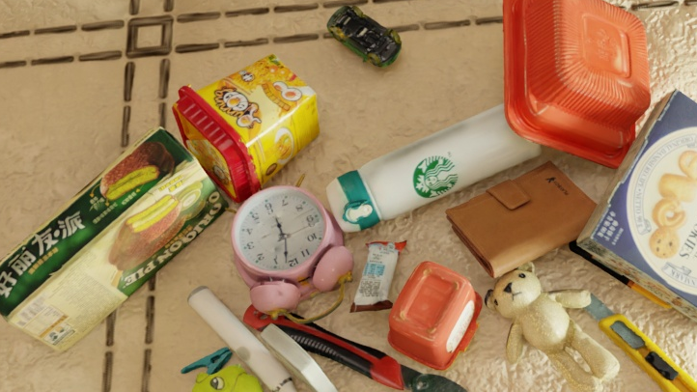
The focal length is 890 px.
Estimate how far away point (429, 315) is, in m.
0.832
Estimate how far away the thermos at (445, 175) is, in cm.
92.5
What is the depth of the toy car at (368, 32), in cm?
100.0
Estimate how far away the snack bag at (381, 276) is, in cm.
90.4
